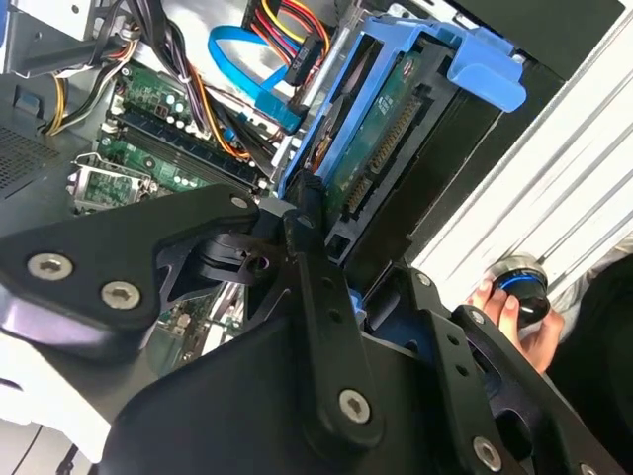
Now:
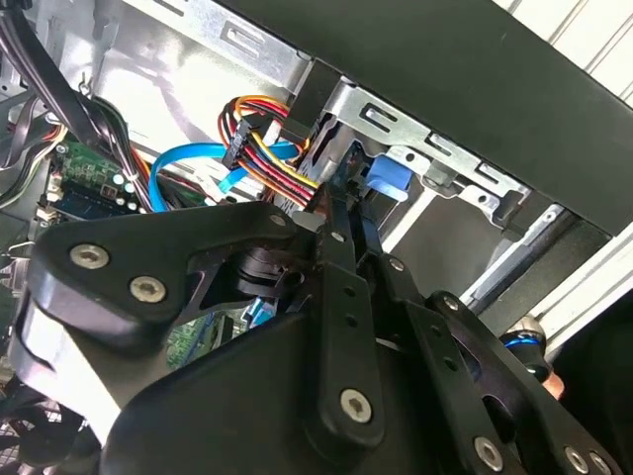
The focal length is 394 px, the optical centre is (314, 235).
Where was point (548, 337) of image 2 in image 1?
[550, 282]
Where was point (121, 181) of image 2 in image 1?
[172, 101]
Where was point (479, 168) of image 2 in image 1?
[454, 17]
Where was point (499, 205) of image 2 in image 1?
hidden
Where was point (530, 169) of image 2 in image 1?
[492, 13]
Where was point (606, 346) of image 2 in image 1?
[613, 310]
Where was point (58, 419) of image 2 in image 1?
hidden
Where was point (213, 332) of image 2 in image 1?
hidden
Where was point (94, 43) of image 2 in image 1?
out of view
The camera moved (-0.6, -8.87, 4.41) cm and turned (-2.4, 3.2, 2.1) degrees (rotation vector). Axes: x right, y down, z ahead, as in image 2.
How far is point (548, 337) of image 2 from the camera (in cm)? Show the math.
Same point in image 1: (550, 282)
Lens distortion: small
Corrected for the turn = (550, 282) rotated by (2.4, -3.2, -2.1) degrees = (521, 256)
Disparity in y = 256 - 337 = -81 px
Pixels from centre = 256 - 235 = 21 px
Depth = (focal length * move down - pixels from centre * move ahead) / disparity = (394 * (-8.87) - 21 * 4.41) / (-81) = (-3494.78 - 92.61) / (-81) = -3587.39 / (-81) = 44.3 cm
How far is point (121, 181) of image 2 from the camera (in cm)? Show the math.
Same point in image 1: (172, 101)
Lens distortion: small
Corrected for the turn = (172, 101) rotated by (2.4, -3.2, -2.1) degrees = (139, 85)
Disparity in y = 85 - 181 = -96 px
Pixels from centre = 85 - 235 = -150 px
Depth = (focal length * move down - pixels from centre * move ahead) / disparity = (394 * (-8.87) - (-150) * 4.41) / (-96) = (-3494.78 - (-661.5)) / (-96) = -2833.28 / (-96) = 29.5 cm
